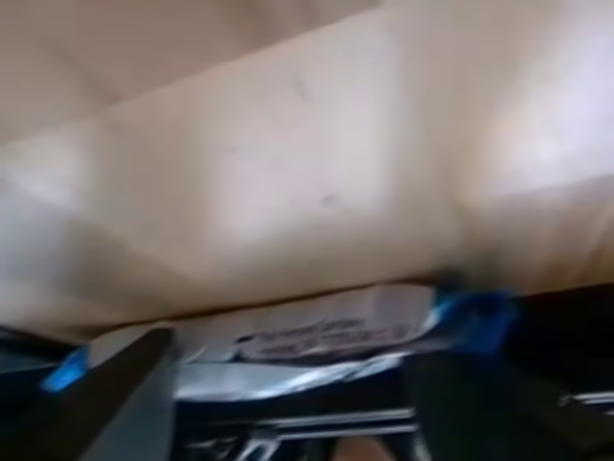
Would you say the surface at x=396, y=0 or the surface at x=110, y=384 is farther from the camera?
surface at x=110, y=384
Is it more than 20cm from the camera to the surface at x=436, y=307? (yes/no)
no
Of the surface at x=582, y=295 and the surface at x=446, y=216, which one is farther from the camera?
surface at x=582, y=295
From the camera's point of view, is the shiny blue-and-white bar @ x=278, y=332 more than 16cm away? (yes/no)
no
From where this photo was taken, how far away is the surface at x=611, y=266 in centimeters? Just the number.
9.7
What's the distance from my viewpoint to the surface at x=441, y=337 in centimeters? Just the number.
9.5
